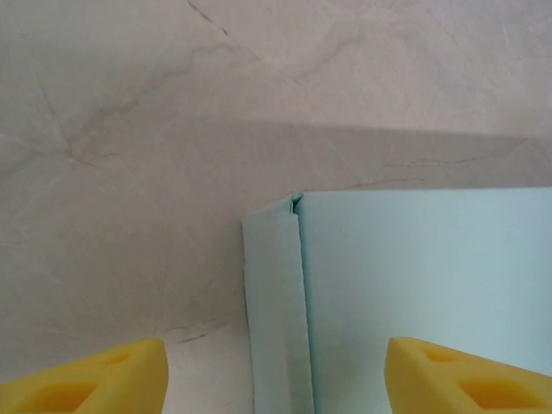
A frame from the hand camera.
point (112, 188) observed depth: 12.3 cm
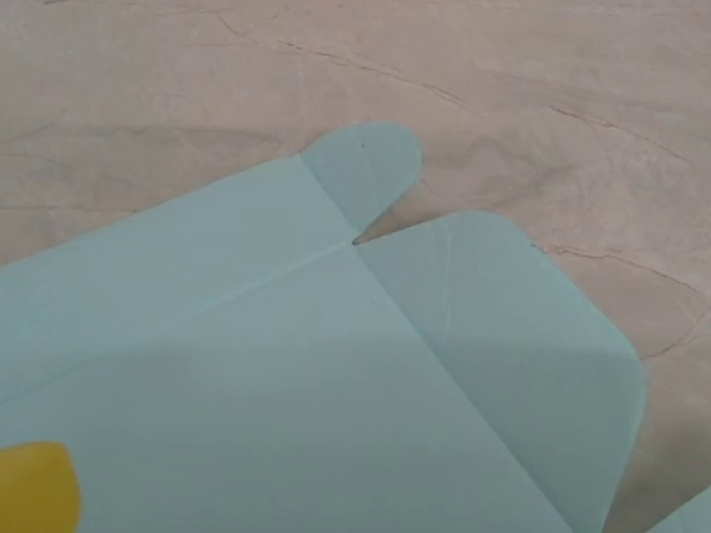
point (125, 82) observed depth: 22.8 cm
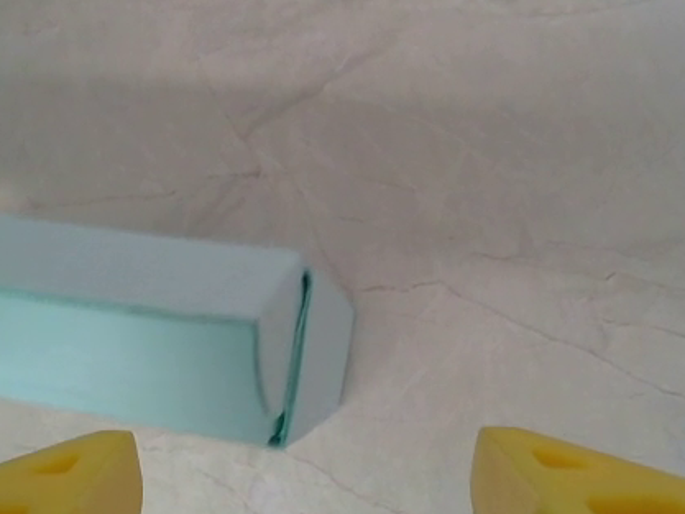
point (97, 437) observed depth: 8.5 cm
